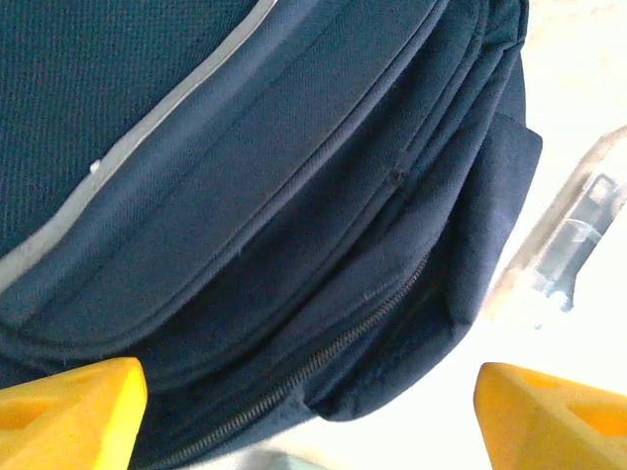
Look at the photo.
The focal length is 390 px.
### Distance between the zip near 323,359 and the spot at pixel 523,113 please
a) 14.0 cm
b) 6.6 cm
a) 14.0 cm

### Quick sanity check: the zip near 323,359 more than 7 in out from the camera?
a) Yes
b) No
b) No

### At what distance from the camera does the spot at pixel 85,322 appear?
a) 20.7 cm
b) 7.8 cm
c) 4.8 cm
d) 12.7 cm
d) 12.7 cm

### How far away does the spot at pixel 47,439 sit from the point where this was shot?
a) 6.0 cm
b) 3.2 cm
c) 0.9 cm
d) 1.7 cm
a) 6.0 cm

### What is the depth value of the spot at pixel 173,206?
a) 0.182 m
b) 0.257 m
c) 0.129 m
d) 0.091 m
c) 0.129 m

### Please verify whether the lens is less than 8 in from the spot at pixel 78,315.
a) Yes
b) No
a) Yes

